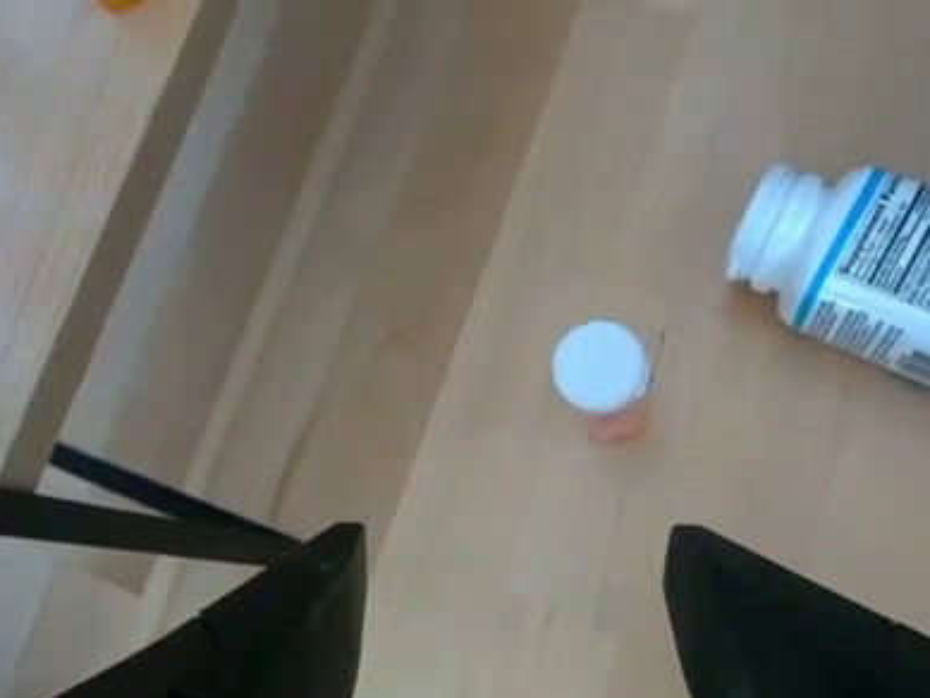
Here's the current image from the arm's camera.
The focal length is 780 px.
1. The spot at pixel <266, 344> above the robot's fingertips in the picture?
Yes.
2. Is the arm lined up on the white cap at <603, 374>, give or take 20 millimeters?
No.
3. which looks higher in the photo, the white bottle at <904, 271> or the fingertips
The white bottle at <904, 271>.
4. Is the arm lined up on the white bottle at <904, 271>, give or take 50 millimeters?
No.
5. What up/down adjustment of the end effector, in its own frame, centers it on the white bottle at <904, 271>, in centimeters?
2.5 centimeters up.
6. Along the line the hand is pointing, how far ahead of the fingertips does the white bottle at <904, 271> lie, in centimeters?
12.9 centimeters.
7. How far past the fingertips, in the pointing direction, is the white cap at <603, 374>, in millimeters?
116 millimeters.
